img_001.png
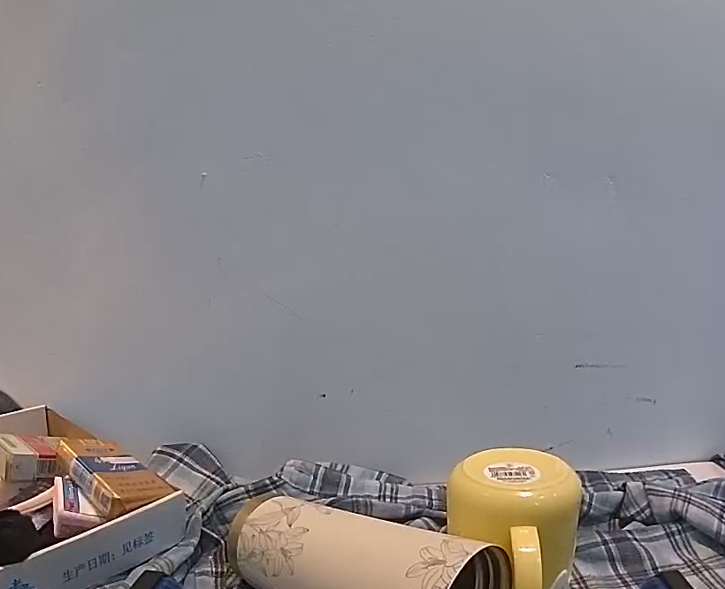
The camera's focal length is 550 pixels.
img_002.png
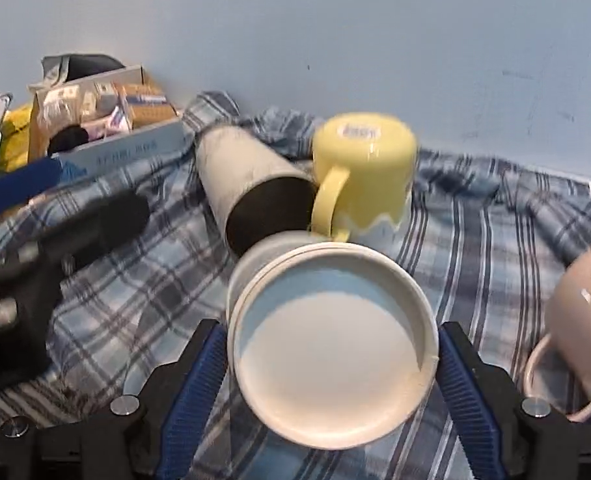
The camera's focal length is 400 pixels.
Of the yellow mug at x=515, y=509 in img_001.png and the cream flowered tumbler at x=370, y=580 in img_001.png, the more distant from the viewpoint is the yellow mug.
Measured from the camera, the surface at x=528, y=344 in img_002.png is 23.1 cm away.
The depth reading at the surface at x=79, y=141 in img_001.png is 45.7 cm.
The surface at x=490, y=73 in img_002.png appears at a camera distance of 38.6 cm.
